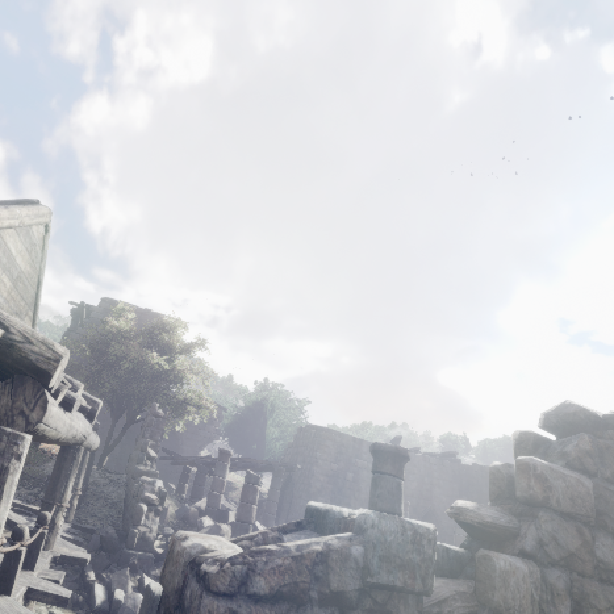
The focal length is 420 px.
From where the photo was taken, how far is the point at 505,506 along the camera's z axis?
426 cm

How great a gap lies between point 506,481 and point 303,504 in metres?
20.4

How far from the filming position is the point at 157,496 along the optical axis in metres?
11.1

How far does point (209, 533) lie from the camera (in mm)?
13108

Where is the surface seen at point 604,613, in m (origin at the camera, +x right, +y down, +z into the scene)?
(2.38, 2.48, 3.75)

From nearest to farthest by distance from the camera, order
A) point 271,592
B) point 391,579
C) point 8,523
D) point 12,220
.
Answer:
point 271,592
point 391,579
point 12,220
point 8,523

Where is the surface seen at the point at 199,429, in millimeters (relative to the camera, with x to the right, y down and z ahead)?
(-7360, 8150, 27837)

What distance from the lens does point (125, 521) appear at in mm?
11879

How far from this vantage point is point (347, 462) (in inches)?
964

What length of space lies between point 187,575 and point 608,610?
11.3ft

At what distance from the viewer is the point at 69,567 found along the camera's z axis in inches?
355

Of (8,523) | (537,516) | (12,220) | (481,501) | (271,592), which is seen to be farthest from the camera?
(481,501)

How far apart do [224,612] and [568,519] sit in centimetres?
315

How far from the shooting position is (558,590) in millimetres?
3627

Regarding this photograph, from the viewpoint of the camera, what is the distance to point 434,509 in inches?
1020

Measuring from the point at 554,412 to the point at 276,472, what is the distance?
16466 millimetres

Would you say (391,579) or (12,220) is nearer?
(391,579)

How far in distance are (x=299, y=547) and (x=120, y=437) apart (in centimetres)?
1891

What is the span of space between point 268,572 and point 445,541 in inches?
1067

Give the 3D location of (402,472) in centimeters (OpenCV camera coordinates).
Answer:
(141, 251, 667)

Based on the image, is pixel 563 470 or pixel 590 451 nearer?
pixel 563 470

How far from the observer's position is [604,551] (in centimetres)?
397

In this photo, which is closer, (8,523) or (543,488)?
(543,488)
